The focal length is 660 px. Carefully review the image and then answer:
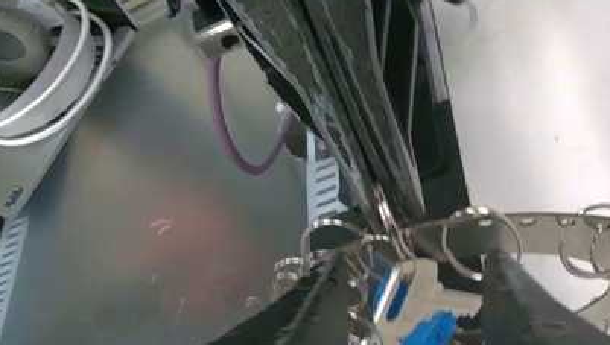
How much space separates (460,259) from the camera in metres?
0.196

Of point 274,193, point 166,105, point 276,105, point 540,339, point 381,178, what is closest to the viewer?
point 540,339

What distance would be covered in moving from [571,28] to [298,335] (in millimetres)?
431

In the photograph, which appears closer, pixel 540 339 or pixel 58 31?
pixel 540 339

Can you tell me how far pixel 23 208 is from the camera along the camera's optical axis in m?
0.736

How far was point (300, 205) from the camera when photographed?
0.520 m

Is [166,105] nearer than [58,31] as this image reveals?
Yes

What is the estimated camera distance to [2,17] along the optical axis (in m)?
0.790

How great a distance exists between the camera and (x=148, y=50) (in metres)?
0.768

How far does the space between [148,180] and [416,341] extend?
1.578 ft

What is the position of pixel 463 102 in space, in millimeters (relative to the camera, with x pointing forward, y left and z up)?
(479, -118, 52)

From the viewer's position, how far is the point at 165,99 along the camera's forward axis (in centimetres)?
70.0

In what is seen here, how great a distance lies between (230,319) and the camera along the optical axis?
501 mm

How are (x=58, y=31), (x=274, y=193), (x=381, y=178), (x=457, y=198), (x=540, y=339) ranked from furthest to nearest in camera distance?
(x=58, y=31)
(x=274, y=193)
(x=457, y=198)
(x=381, y=178)
(x=540, y=339)

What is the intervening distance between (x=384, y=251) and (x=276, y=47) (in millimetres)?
66

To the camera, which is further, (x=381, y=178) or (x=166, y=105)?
(x=166, y=105)

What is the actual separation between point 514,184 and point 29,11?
0.608 metres

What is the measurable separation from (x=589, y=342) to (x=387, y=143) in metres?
0.097

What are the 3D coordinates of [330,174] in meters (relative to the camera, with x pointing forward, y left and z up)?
(0.519, -0.022, -0.001)

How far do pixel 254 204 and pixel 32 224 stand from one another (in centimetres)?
28.3

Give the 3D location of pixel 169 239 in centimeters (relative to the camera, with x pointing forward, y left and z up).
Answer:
(58.6, 11.2, -5.7)

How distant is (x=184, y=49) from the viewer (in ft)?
2.397

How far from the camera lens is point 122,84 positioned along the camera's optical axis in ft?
2.502
